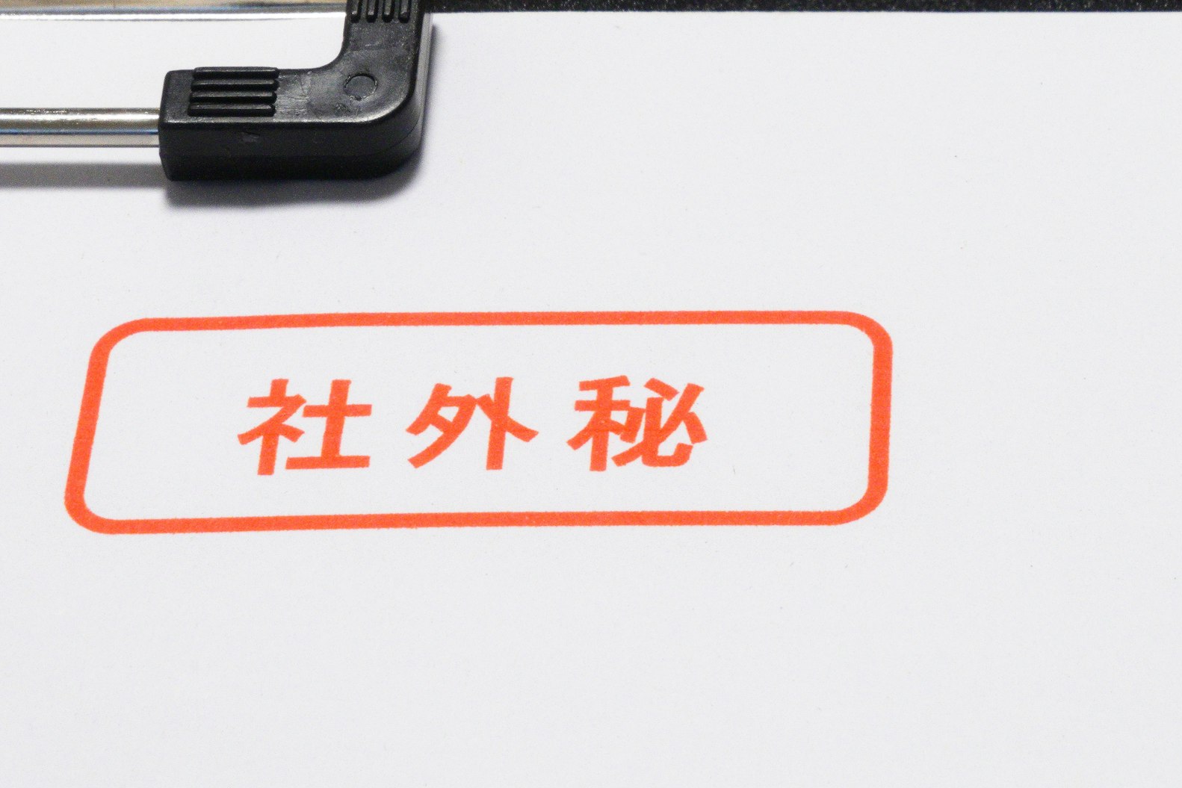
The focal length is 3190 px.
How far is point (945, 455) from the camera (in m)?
0.206
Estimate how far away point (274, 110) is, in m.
0.214
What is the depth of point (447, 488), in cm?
20.4
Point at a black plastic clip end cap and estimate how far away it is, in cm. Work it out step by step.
Position in the image: (314, 101)
Edges: (168, 175), (424, 23)
Apparent size = sqrt((424 - 168)**2 + (175 - 23)**2) = 298 px
Actual size ~ 2.0 cm
Depth = focal length * actual size / apparent size = 3190 * 2.0 / 298 = 21.4 cm
